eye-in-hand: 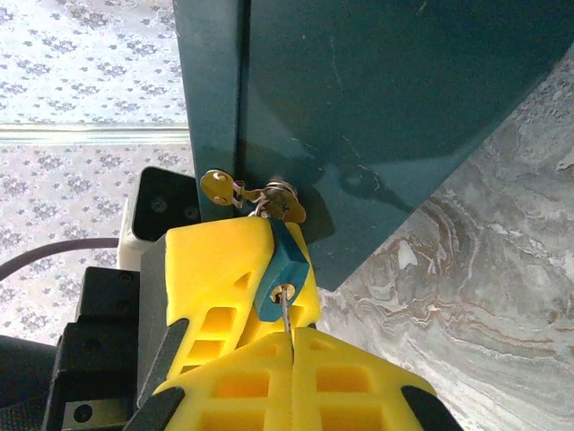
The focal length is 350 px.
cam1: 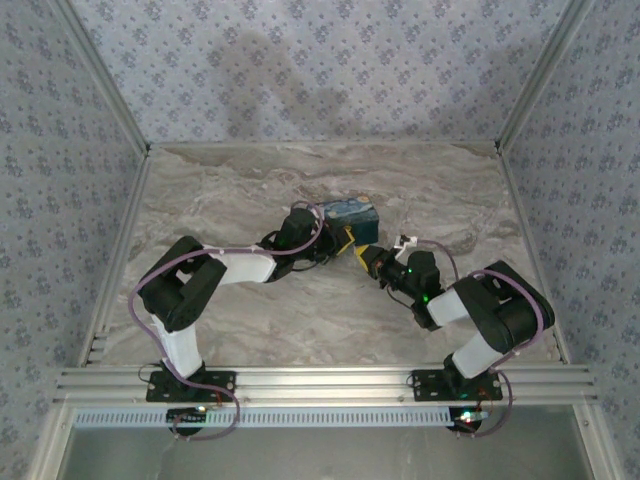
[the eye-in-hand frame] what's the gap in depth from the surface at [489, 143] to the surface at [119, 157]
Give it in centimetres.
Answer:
around 66.6 centimetres
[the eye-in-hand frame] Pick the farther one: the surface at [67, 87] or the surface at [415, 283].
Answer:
the surface at [67, 87]
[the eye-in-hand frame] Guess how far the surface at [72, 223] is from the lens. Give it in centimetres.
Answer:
around 75.0 centimetres
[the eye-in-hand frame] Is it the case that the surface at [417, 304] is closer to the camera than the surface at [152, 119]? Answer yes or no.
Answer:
yes
